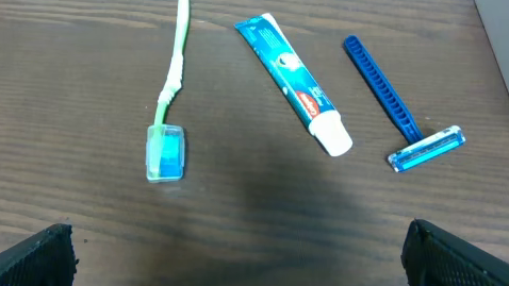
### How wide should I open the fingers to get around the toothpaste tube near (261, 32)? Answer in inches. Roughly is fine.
Approx. 1 inch.

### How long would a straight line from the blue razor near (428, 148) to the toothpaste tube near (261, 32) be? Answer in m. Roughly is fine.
Approx. 0.14 meters.

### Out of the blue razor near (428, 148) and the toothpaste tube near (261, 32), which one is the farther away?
The toothpaste tube.

